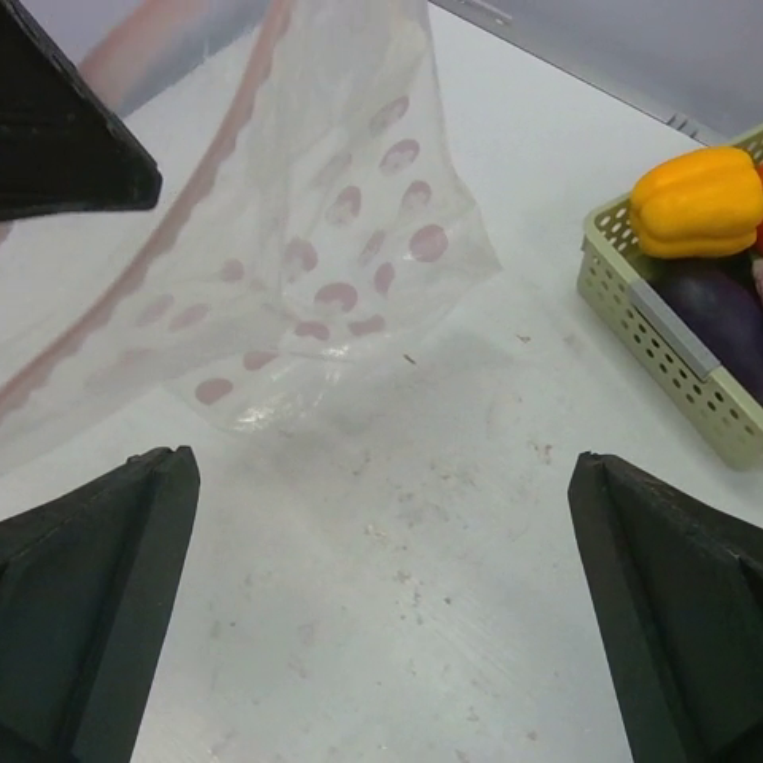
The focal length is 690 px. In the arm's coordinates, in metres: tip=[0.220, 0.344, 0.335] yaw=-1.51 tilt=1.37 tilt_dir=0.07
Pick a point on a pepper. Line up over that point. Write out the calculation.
Pepper: at (697, 197)
Going straight down, the gripper lands at: (407, 656)
Gap right in the image ≈ 0.199 m
Gap up in the image ≈ 0.272 m
Image right, in the arm's axes = (cos(yaw), sin(yaw)) = (cos(-1.51), sin(-1.51)) = (0.061, -0.998)
Image up, in the arm's axes = (-sin(yaw), cos(yaw)) = (0.998, 0.061)
Move = gap right · image right + gap up · image up = 0.199 · (0.061, -0.998) + 0.272 · (0.998, 0.061) = (0.284, -0.182) m
New position = tip + move = (0.220, 0.344) + (0.284, -0.182) = (0.504, 0.162) m
Length of the move = √(0.284² + (-0.182)²) = 0.337 m
Already lined up (within 0.02 m)? 0.337 ≥ 0.02, so no
